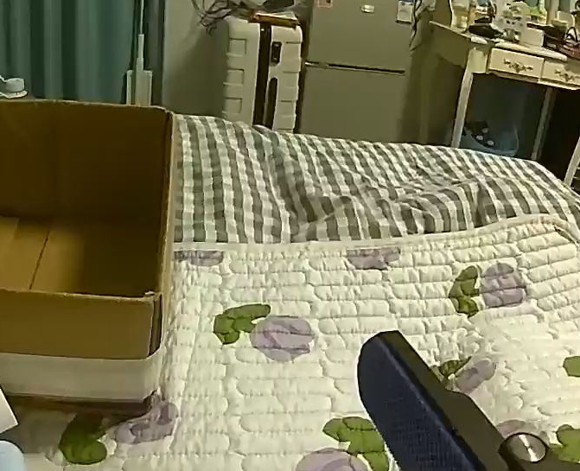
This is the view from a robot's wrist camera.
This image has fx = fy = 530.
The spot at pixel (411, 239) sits 45 cm from the camera.
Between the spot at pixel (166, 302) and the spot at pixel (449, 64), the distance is 203 cm.
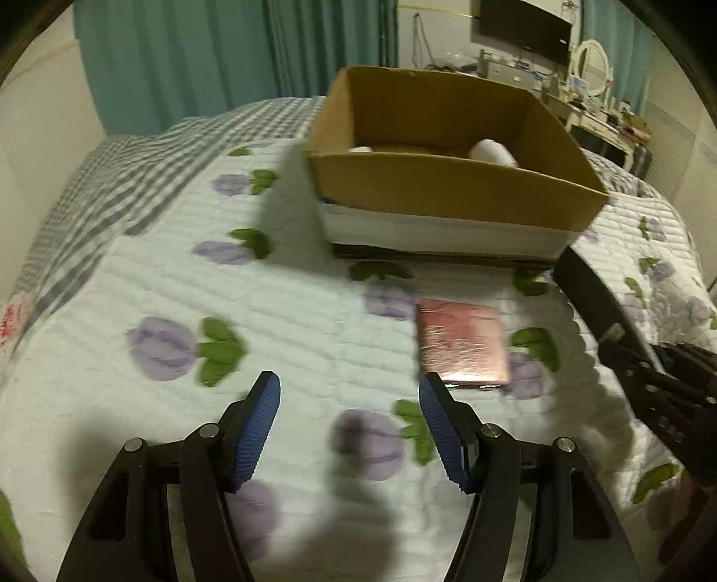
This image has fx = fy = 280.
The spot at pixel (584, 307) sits 17 cm from the camera.
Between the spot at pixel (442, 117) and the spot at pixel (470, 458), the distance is 34 cm.
